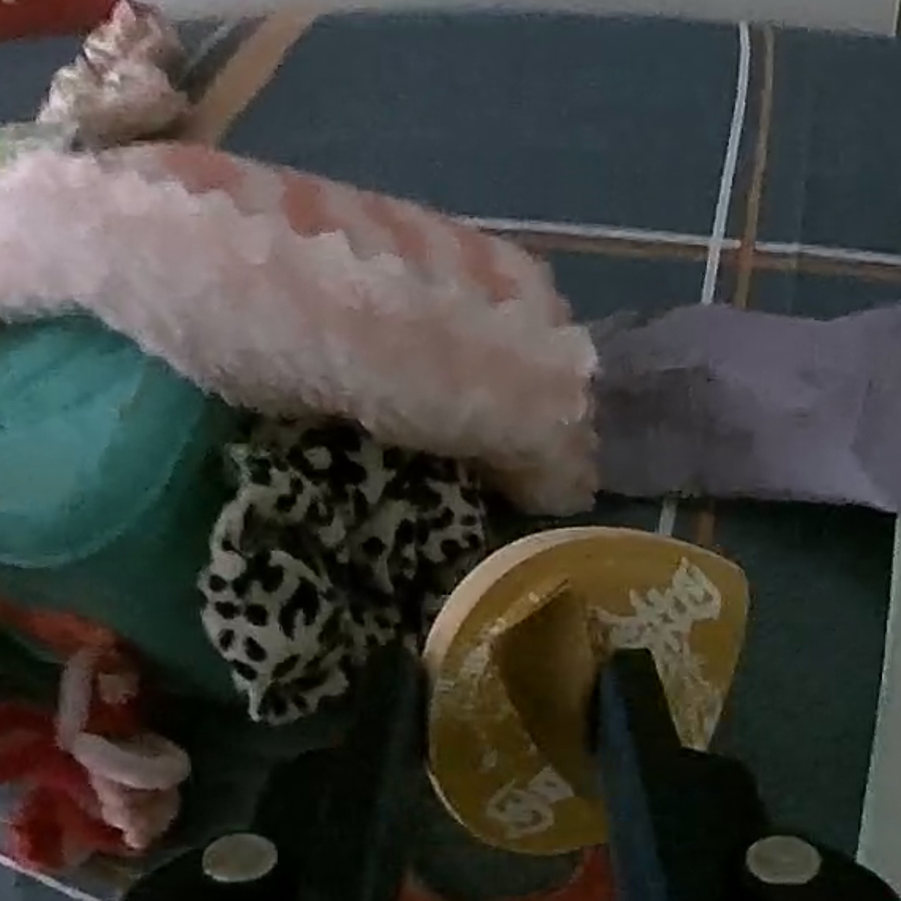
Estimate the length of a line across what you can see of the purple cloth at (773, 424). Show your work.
Actual size ≈ 4.0 cm
Opposite edges: (768, 497), (781, 316)
Size in pixels = √((781 − 768)² + (497 − 316)²) = 181 px
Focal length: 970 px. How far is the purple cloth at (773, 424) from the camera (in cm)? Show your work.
Depth = focal length × actual size ÷ size in pixels = 970 × 4.0 ÷ 181 = 21.4 cm
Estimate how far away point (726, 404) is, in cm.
20.4
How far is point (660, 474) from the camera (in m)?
0.220
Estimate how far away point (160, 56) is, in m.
0.366
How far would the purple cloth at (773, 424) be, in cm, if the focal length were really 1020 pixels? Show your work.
Depth = focal length × actual size ÷ size in pixels = 1020 × 4.0 ÷ 181 = 22.5 cm
